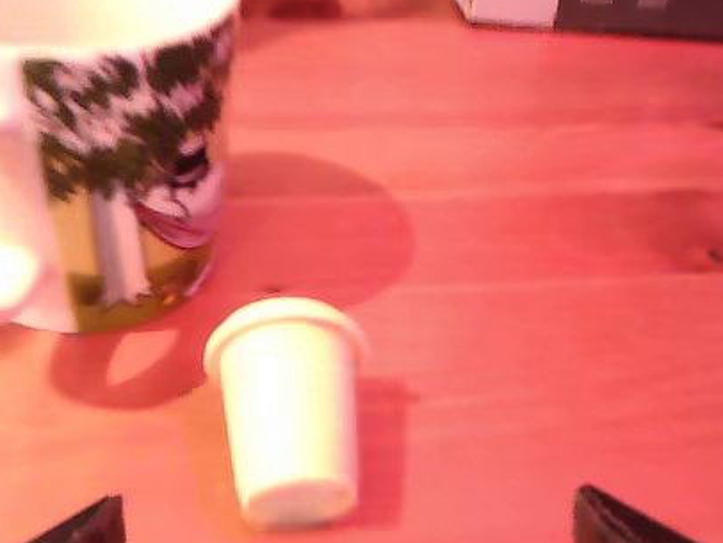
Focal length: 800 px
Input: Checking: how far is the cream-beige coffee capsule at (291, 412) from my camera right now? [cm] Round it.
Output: 16 cm
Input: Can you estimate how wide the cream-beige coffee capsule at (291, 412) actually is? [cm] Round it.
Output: 3 cm
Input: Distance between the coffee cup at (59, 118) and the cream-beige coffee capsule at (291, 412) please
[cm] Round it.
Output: 7 cm
